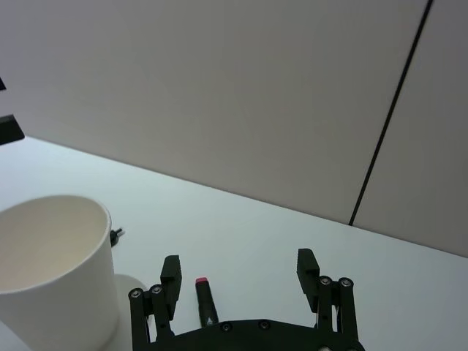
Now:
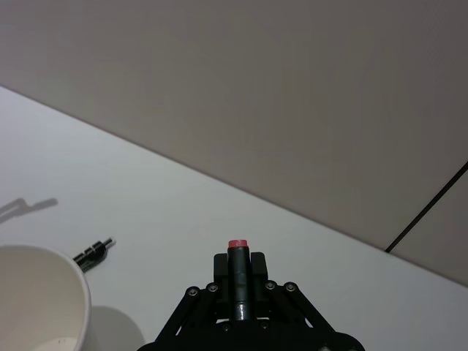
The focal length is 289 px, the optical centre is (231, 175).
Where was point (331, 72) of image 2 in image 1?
[269, 89]
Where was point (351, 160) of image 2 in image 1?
[299, 152]
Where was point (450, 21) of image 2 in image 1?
[330, 46]
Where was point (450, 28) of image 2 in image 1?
[331, 50]
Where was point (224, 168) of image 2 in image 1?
[208, 180]
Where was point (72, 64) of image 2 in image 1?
[85, 115]
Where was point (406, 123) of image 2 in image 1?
[326, 117]
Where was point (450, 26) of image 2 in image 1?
[330, 49]
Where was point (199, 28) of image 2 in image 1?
[177, 74]
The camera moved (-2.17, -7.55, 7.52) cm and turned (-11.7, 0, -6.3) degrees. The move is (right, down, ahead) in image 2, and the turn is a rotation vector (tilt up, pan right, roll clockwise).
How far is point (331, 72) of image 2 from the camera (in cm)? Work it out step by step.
In image 1: (269, 89)
Lens distortion: small
Without the rotation = (269, 89) rotated by (11.7, 0, 6.3) degrees = (286, 25)
Shift in y = 25 - 72 = -47 px
Pixels from centre = 25 - 175 = -150 px
Depth = (focal length * move down - pixels from centre * move ahead) / shift = (289 * (-7.55) - (-150) * 7.52) / (-47) = (-2181.95 - (-1128)) / (-47) = -1053.95 / (-47) = 22.4 cm
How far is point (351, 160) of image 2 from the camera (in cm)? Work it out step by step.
In image 1: (299, 152)
Lens distortion: small
Without the rotation = (299, 152) rotated by (11.7, 0, 6.3) degrees = (307, 99)
Shift in y = 99 - 160 = -61 px
Pixels from centre = 99 - 175 = -76 px
Depth = (focal length * move down - pixels from centre * move ahead) / shift = (289 * (-7.55) - (-76) * 7.52) / (-61) = (-2181.95 - (-571.52)) / (-61) = -1610.43 / (-61) = 26.4 cm
